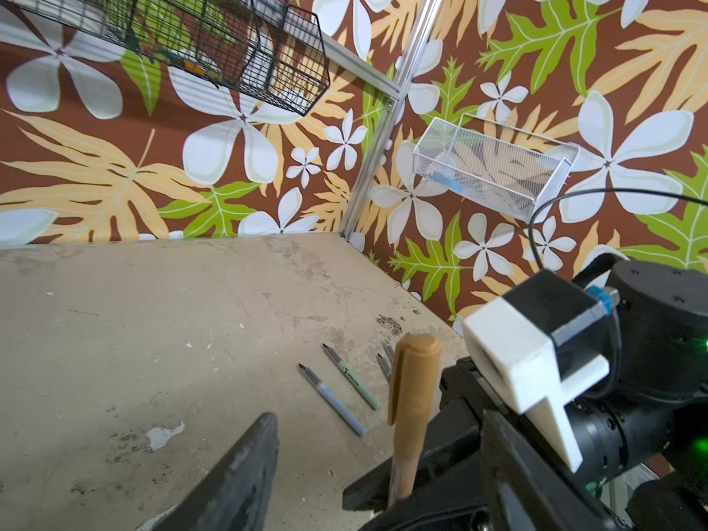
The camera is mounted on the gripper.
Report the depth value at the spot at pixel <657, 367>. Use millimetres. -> Close to 140 millimetres.
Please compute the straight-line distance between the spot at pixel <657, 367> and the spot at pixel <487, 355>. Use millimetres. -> Best guess: 108 millimetres.
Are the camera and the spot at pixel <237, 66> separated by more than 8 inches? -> yes
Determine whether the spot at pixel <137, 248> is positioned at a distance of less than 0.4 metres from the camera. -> no
